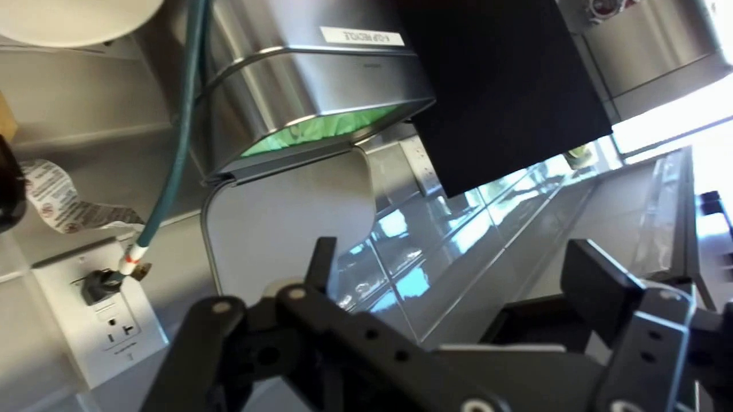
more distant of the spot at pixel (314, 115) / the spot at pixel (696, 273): the spot at pixel (696, 273)
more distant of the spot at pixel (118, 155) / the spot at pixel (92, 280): the spot at pixel (118, 155)
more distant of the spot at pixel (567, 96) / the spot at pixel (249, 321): the spot at pixel (567, 96)
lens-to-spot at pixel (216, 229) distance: 13.1 inches
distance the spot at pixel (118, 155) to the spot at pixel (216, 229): 6.9 inches
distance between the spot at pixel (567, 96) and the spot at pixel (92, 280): 20.3 inches
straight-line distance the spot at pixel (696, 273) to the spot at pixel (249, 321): 31.1 inches
